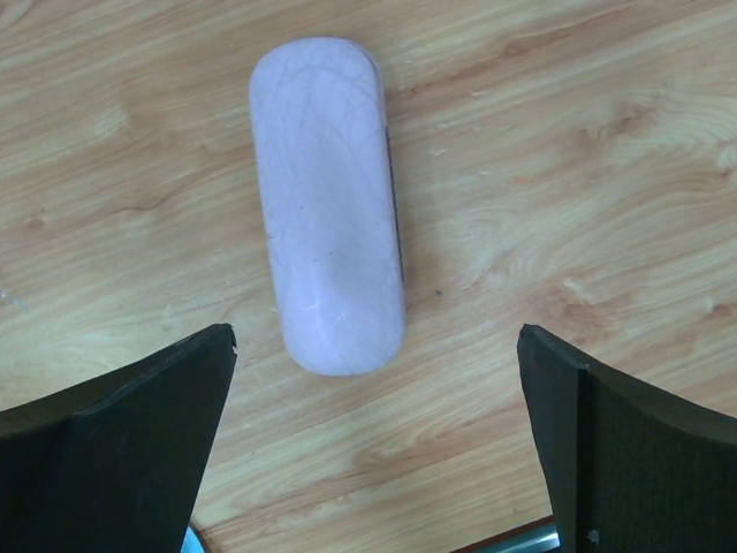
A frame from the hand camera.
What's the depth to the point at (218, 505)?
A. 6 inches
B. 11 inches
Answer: B
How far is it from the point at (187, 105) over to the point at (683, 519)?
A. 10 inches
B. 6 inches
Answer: A
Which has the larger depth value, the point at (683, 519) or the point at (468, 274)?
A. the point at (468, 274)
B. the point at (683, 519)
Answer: A
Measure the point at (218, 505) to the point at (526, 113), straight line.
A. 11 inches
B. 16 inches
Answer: A
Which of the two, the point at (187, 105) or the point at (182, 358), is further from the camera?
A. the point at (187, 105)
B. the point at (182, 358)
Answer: A
